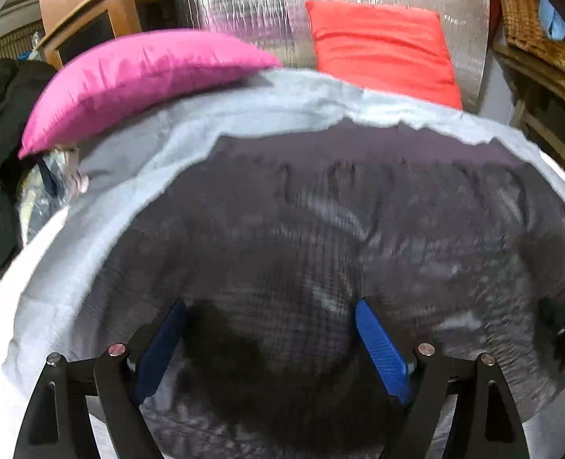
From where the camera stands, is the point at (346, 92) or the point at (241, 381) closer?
The point at (241, 381).
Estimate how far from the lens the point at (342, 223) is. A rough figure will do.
14 centimeters.
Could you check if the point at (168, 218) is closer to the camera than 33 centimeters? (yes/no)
Yes.
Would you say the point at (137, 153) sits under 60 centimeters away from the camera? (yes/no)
Yes.
